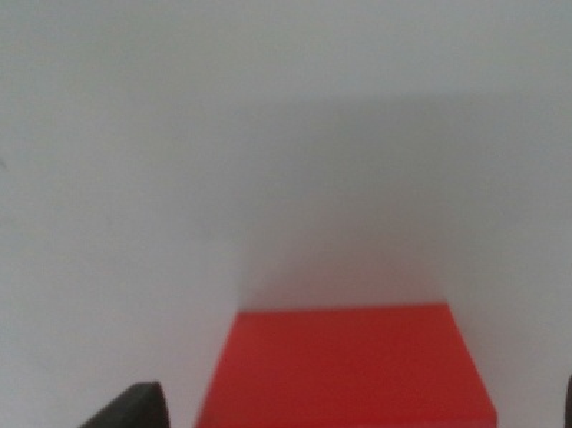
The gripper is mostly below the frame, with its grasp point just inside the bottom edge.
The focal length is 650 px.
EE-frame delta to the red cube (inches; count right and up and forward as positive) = (-0.3, +0.2, -0.1)
